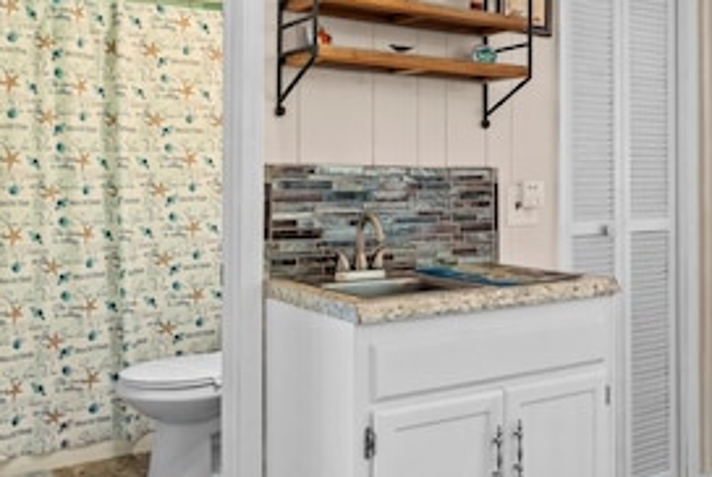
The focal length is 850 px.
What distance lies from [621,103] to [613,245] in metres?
0.54

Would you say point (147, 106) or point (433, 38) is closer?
point (433, 38)

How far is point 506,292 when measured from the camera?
80.3 inches

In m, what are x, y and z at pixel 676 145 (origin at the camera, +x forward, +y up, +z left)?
(3.30, 0.37, -1.29)

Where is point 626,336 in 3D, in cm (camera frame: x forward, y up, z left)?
(318, -37, -103)

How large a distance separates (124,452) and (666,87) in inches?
109

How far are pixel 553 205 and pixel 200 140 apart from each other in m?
1.74

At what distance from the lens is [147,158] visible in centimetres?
378

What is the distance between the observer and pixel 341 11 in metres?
2.31

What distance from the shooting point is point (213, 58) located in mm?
3874

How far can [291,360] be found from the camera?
2.16 metres

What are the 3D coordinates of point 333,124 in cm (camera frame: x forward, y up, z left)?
(241, 33, 6)

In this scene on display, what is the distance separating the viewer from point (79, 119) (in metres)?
3.63

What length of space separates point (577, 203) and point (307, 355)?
1395 mm

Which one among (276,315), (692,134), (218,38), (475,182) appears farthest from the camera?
(218,38)

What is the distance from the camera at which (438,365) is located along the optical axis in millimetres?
1972

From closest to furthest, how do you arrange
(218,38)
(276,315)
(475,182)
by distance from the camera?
(276,315), (475,182), (218,38)

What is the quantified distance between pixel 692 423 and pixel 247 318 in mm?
1993

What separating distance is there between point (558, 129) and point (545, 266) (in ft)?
1.55

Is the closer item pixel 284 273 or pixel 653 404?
pixel 284 273

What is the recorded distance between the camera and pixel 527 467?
2.12 m

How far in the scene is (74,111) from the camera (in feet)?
11.9

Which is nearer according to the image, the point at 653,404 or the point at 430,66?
the point at 430,66
